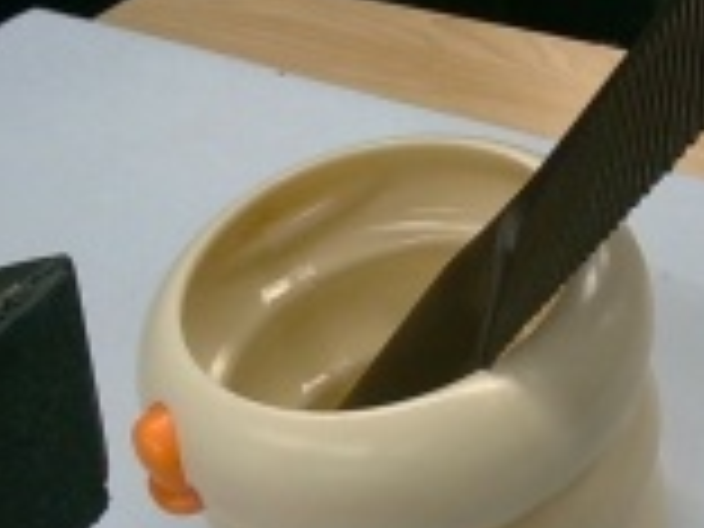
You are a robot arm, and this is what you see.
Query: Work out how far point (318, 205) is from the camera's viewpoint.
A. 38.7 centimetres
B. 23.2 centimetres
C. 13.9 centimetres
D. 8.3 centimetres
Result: B
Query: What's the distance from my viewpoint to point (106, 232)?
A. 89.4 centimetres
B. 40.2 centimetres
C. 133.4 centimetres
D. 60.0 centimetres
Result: B
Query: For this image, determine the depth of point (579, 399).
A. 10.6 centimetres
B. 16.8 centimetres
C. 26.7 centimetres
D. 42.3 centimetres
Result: B
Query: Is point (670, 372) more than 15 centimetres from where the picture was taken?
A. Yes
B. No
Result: A
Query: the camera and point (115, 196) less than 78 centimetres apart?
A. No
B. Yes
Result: B
